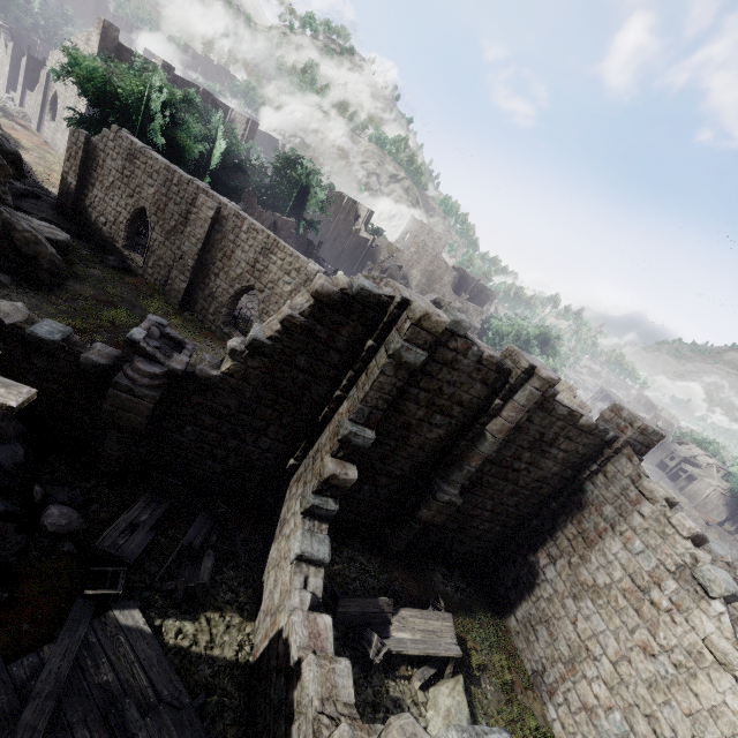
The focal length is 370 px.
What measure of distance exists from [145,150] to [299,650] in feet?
80.0

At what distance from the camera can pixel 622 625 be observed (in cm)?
1030

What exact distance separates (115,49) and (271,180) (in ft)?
53.3

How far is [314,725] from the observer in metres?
5.29

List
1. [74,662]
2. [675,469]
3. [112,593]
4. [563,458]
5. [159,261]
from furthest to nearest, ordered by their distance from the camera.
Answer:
[675,469] > [159,261] > [563,458] > [112,593] > [74,662]

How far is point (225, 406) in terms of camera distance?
9977 millimetres

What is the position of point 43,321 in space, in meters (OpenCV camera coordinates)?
(-7.75, -1.14, 8.78)

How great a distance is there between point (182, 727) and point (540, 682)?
10.6m

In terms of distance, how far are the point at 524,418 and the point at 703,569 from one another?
549 centimetres

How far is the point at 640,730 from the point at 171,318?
23266mm

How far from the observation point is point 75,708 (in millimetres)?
5992

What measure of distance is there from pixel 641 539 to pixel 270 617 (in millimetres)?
10486

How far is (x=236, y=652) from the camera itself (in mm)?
8102

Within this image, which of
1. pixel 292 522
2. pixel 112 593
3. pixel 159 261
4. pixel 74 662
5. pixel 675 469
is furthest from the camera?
pixel 675 469

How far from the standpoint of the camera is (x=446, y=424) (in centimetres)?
1132

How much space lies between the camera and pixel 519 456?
12344mm

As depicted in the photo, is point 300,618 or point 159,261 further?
point 159,261

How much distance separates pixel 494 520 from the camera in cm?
1373

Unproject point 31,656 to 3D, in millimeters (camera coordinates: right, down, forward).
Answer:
(-5684, 4849, 6219)

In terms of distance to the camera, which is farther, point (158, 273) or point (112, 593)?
point (158, 273)

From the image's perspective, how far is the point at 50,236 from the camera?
54.8 feet

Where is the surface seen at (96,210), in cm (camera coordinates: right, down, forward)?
(-1648, -958, 2230)

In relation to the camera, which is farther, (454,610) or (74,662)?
(454,610)
